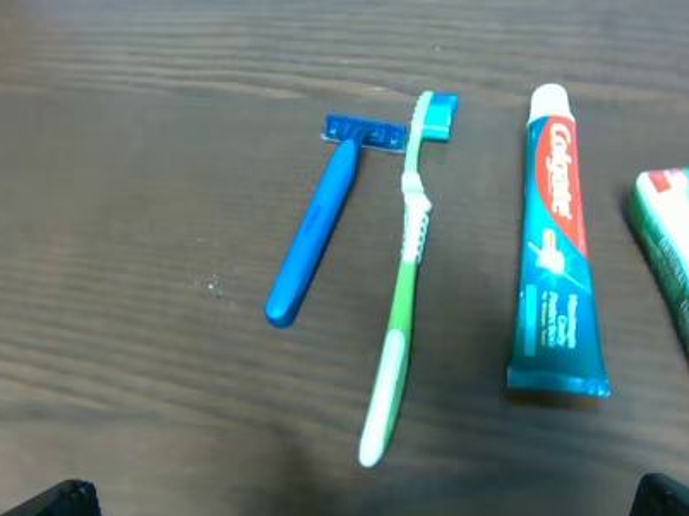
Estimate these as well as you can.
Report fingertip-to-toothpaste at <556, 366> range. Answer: The toothpaste at <556, 366> is located 4.8 inches from the end effector's fingertips.
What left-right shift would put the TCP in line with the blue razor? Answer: The arm's lateral step to align the jaws with the blue razor is 0.2 inches to the right.
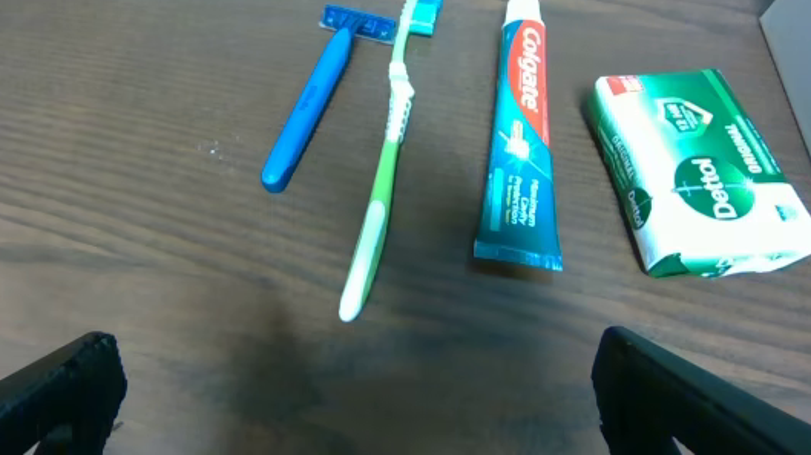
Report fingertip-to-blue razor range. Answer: The blue razor is located 8.1 inches from the end effector's fingertips.
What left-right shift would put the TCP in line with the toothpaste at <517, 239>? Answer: The arm's lateral step to align the jaws with the toothpaste at <517, 239> is 2.7 inches to the right.
